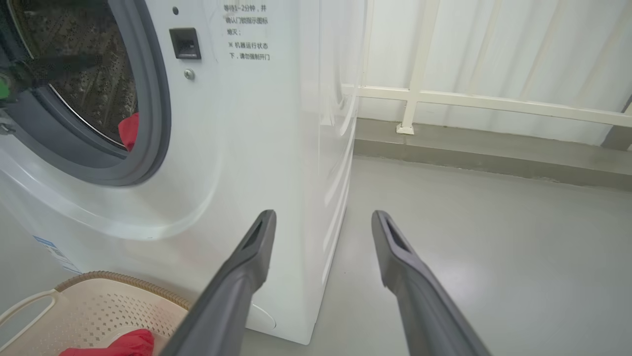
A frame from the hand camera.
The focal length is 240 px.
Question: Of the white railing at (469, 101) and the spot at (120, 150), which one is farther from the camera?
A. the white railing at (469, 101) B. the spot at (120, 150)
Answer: A

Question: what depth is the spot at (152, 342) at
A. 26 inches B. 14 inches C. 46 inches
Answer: B

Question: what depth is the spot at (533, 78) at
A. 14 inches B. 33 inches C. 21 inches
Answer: B

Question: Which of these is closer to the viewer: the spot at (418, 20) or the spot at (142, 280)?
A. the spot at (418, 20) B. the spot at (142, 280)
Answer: B

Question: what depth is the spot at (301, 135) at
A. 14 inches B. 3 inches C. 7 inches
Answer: C

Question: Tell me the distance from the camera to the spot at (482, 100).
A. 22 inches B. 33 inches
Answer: B

